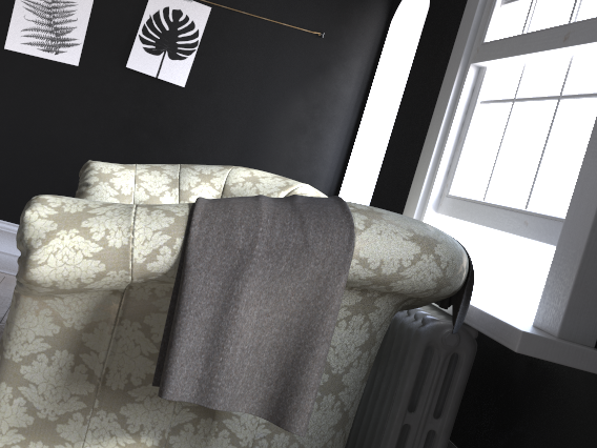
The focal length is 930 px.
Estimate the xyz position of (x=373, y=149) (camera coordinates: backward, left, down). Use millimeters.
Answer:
(-6560, -532, -523)

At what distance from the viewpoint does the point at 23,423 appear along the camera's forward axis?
234 cm

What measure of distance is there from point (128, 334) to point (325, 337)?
498 millimetres

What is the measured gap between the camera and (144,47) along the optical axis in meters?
6.28

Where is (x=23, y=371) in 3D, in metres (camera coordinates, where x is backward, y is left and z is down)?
(-2.33, 0.67, 0.36)

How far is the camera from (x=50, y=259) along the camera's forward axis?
6.92ft

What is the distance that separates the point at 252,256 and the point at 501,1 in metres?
2.57

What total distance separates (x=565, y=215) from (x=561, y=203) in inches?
9.1

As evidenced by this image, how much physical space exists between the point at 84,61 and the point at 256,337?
4437 mm

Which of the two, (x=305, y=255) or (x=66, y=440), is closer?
(x=305, y=255)

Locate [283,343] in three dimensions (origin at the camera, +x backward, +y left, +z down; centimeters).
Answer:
(-223, 4, 28)

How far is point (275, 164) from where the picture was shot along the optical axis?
6.54 meters

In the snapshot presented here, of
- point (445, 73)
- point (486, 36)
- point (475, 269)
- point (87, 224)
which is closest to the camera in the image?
point (87, 224)

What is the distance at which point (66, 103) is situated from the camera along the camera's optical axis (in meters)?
6.24

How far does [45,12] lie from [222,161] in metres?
1.49

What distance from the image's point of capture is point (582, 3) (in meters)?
3.41

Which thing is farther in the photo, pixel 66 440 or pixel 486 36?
pixel 486 36

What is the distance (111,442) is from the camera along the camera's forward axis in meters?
2.38

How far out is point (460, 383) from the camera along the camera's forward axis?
331 centimetres

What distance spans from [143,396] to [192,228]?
1.66 feet

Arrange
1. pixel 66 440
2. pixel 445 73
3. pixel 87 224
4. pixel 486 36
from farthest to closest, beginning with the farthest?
pixel 445 73
pixel 486 36
pixel 66 440
pixel 87 224

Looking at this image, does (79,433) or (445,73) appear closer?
(79,433)

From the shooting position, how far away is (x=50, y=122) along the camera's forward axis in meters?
6.24
